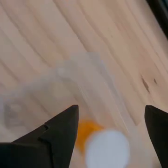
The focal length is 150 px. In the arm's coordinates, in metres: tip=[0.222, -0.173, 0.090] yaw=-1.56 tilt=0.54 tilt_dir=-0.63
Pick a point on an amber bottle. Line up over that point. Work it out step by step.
Amber bottle: at (103, 142)
Spot straight below the gripper: (81, 103)
Offset right in the picture ≈ 0.006 m
Offset up in the picture ≈ -0.034 m
Picture right, in the arm's axes = (cos(yaw), sin(yaw)) = (cos(-1.56), sin(-1.56)) = (0.011, -1.000)
Picture up, in the arm's axes = (-sin(yaw), cos(yaw)) = (1.000, 0.011)
Move = offset right × picture right + offset up × picture up = 0.006 × (0.011, -1.000) + (-0.034) × (1.000, 0.011) = (-0.034, -0.006) m
Goal = tip + move = (0.222, -0.173) + (-0.034, -0.006) = (0.188, -0.179) m
Length of the move = √((-0.034)² + (-0.006)²) = 0.035 m
Lined up before moving (within 0.02 m)? 0.035 ≥ 0.02, so no
